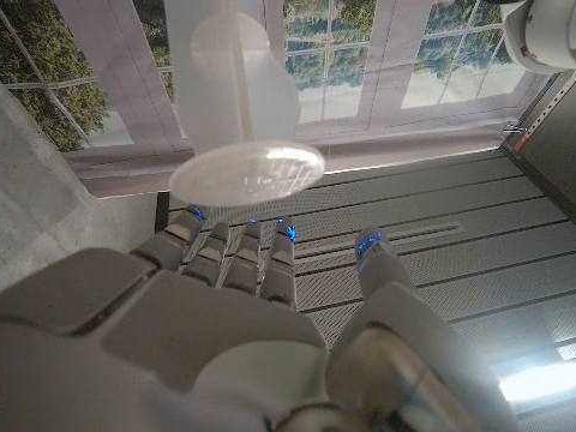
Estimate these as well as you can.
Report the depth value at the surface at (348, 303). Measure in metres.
1.39 m.
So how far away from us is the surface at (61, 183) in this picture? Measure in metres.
0.84 m.
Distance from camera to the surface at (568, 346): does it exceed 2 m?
Nope.
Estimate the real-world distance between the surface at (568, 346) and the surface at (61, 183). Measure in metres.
2.21 m.
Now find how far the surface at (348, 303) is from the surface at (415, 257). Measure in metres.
0.50 m.
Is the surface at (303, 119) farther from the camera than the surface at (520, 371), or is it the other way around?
The surface at (520, 371).
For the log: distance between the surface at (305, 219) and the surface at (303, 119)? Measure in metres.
0.89 m.
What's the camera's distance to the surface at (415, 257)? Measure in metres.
1.56 m.
